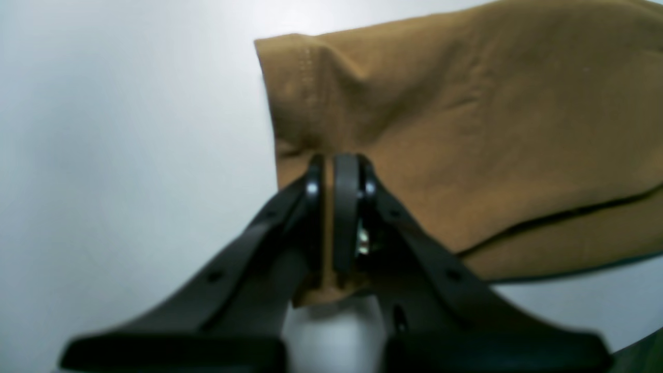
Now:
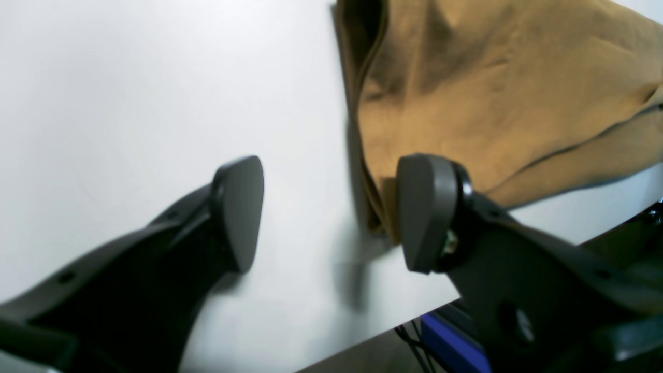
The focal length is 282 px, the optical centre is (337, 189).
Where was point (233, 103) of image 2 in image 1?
[178, 184]
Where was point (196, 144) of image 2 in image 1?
[151, 218]
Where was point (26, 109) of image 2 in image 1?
[48, 200]
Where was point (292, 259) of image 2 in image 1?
hidden
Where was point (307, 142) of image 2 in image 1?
[244, 212]
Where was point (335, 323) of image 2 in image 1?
out of view
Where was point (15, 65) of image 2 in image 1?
[44, 173]
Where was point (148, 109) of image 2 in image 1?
[118, 194]
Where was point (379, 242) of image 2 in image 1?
[332, 312]
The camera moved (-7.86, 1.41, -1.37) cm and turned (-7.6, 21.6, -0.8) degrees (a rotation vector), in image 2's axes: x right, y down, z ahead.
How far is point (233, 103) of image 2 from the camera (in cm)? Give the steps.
In image 1: (178, 184)
Lens distortion: small
With the camera's turn undone = (178, 184) rotated by (7.6, -21.6, 0.8) degrees = (-16, 132)
Disparity in x = -16 - 233 = -249 px
Pixels from centre = -16 - 337 = -353 px
Depth = (focal length × move right - pixels from centre × move ahead) / disparity = (282 × (-7.86) - (-353) × (-1.37)) / (-249) = (-2216.52 - 483.61) / (-249) = -2700.13 / (-249) = 10.8 cm
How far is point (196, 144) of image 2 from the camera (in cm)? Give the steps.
In image 1: (151, 218)
Lens distortion: small
With the camera's turn undone = (151, 218) rotated by (7.6, -21.6, 0.8) degrees = (-64, 180)
Disparity in x = -64 - 196 = -260 px
Pixels from centre = -64 - 337 = -401 px
Depth = (focal length × move right - pixels from centre × move ahead) / disparity = (282 × (-7.86) - (-401) × (-1.37)) / (-260) = (-2216.52 - 549.37) / (-260) = -2765.89 / (-260) = 10.6 cm
